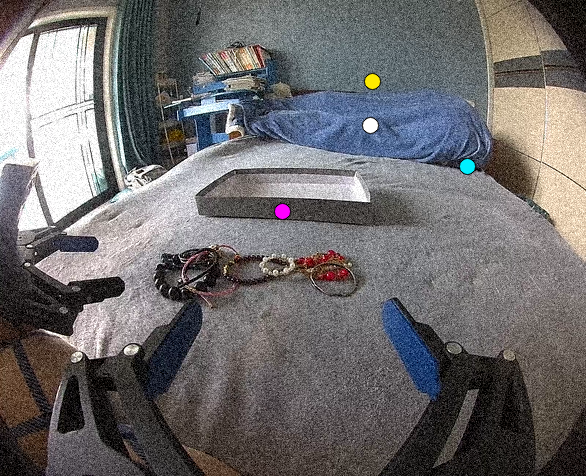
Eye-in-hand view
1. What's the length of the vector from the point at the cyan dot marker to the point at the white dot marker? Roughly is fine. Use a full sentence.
The 3D distance between the point at the cyan dot marker and the point at the white dot marker comes to 20 in.
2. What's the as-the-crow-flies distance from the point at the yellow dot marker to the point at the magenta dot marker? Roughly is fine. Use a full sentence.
From the point at the yellow dot marker to the point at the magenta dot marker it is 69 in.
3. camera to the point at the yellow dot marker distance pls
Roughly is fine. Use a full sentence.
Seen from the camera, the point at the yellow dot marker lies at a depth of 55 in.
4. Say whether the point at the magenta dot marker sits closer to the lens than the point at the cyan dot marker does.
yes
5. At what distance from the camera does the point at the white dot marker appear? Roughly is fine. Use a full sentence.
The point at the white dot marker is at a depth of 37 in.
